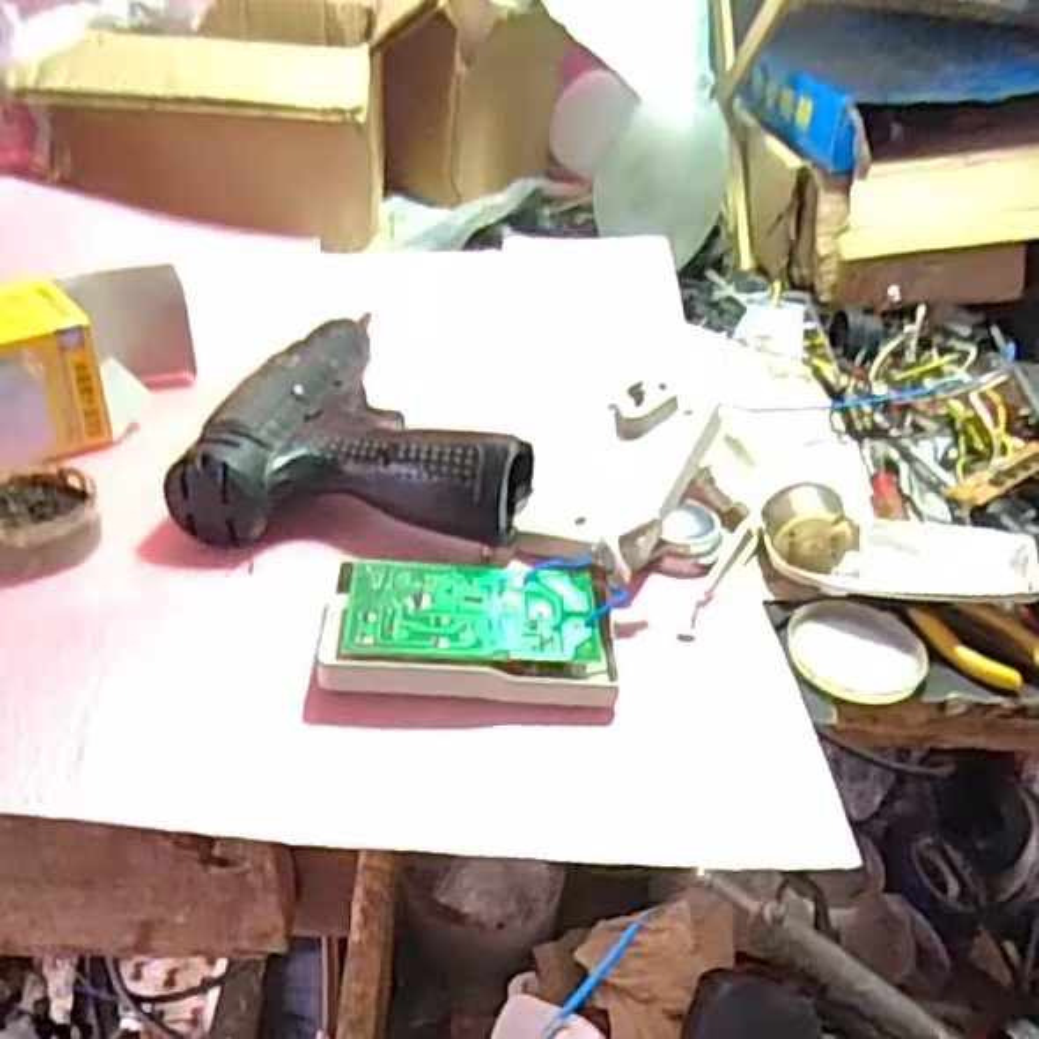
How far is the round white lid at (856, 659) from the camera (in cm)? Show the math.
Endpoints: (786, 652), (928, 653)
True size: about 6.0 cm
Apparent size = sqrt((928 - 786)^2 + (653 - 652)^2) = 142 px
Focal length: about 1010 px
Distance = focal length * true size / apparent size = 1010 * 6.0 / 142 = 42.7 cm
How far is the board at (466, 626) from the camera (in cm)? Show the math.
Endpoints: (321, 624), (613, 642)
True size: about 11.7 cm
Apparent size = sqrt((613 - 321)^2 + (642 - 624)^2) = 293 px
Distance = focal length * true size / apparent size = 1010 * 11.7 / 293 = 40.3 cm
